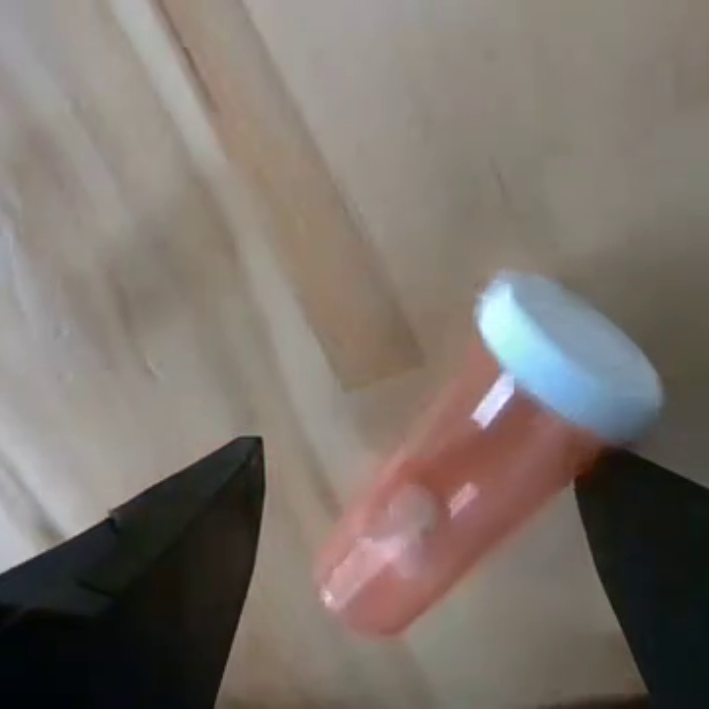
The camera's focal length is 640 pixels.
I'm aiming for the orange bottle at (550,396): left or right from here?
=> Right
